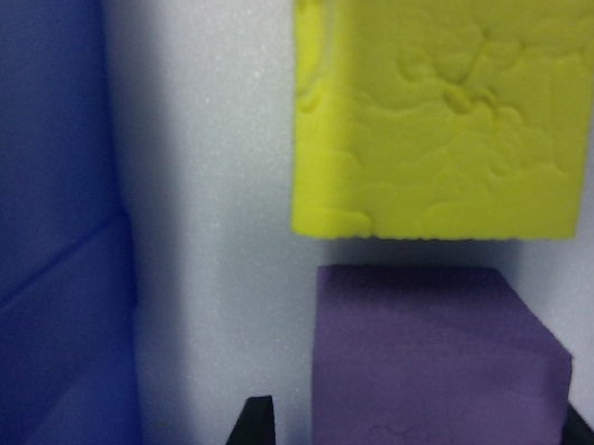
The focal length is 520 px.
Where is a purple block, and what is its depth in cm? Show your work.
Pixel: (440, 386)
Edges: (313, 382), (569, 382)
Size in the image = 569 - 313 = 256 px
Physical size ≈ 6.0 cm
Distance from the camera = focal length · physical size / size in the image = 520 · 6.0 / 256 = 12.2 cm
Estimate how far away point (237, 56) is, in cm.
15.0
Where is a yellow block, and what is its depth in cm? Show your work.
Pixel: (447, 70)
Edges: (296, 97), (593, 99)
Size in the image = √((593 - 296)² + (99 - 97)²) = 297 px
Physical size ≈ 5.7 cm
Distance from the camera = focal length · physical size / size in the image = 520 · 5.7 / 297 = 10.0 cm
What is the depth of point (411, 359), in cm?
12.0
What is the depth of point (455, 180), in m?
0.103
